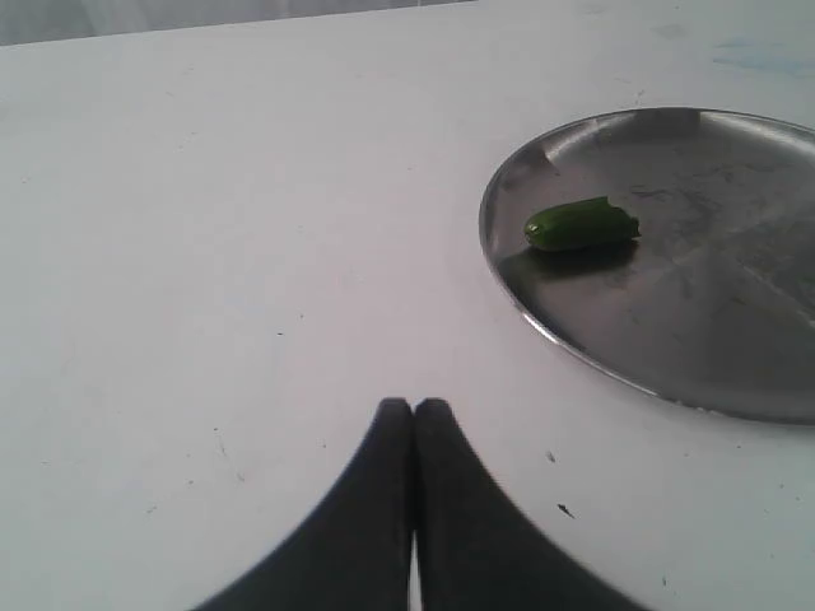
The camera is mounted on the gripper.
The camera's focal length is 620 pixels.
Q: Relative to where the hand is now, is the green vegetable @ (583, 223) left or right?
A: right
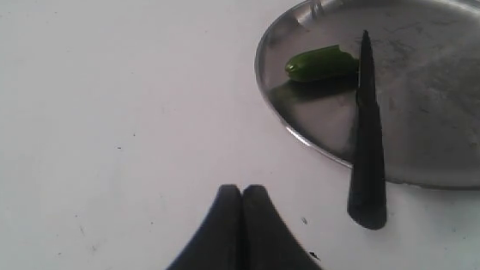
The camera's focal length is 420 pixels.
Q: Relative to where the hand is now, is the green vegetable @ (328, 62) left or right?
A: right
